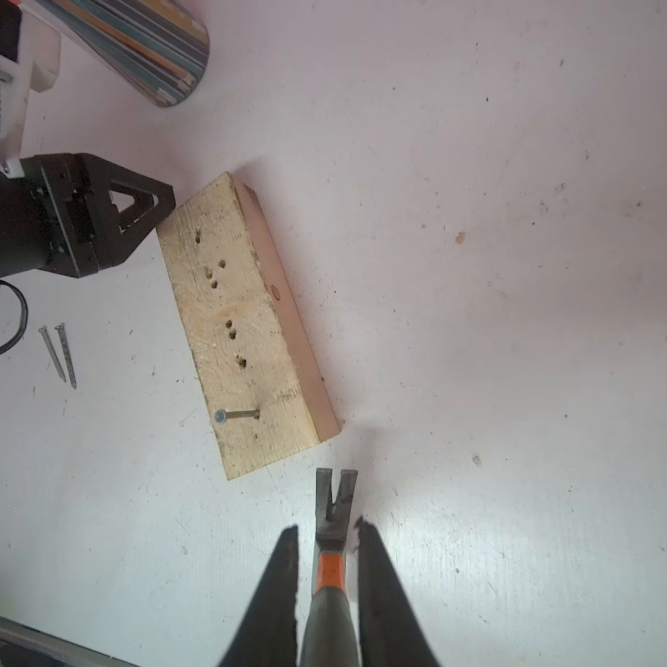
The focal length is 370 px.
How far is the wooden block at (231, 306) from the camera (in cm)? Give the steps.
True size ≈ 19.9 cm
Edge pixels: (192, 198), (285, 457)
Size in the image = √((285 - 192)² + (457 - 198)²) = 275 px
Depth = focal length · true size / size in the image = 370 · 19.9 / 275 = 26.8 cm
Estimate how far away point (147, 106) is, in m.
0.381
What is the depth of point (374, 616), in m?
0.066
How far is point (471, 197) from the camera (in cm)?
25.3
